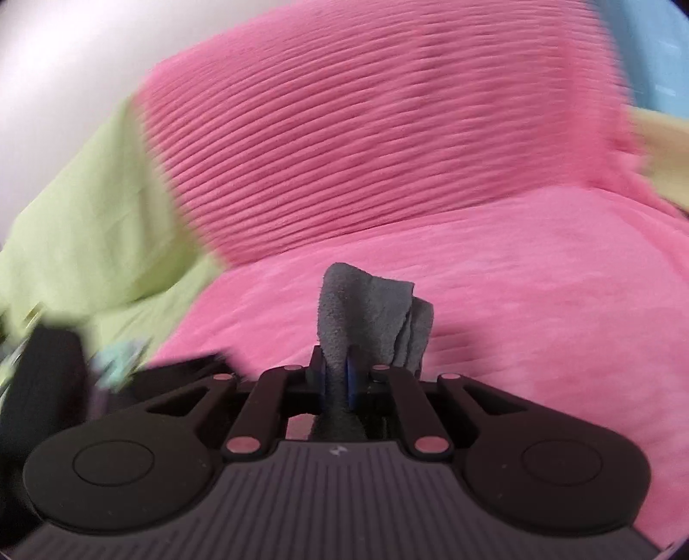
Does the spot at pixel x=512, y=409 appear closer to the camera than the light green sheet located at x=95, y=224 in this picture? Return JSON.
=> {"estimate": true}
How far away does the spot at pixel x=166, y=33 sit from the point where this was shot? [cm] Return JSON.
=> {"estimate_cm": 52.1}
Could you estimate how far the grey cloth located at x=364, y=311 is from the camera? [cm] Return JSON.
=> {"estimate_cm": 16.2}
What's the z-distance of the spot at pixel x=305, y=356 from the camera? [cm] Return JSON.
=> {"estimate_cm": 33.1}
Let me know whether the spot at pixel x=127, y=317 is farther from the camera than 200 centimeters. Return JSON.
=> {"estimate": false}
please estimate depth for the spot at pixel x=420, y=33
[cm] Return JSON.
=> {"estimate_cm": 37.8}
